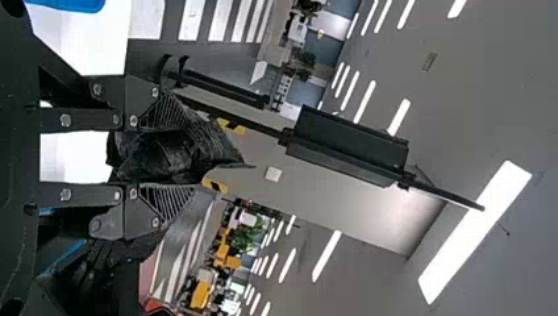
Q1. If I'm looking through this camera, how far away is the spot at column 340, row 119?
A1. Roughly 174.2cm from the viewpoint.

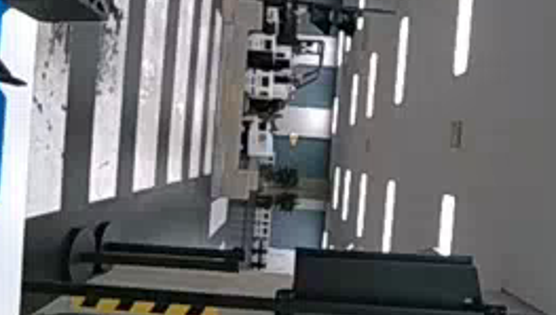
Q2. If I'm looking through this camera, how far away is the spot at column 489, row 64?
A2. Roughly 359.8cm from the viewpoint.

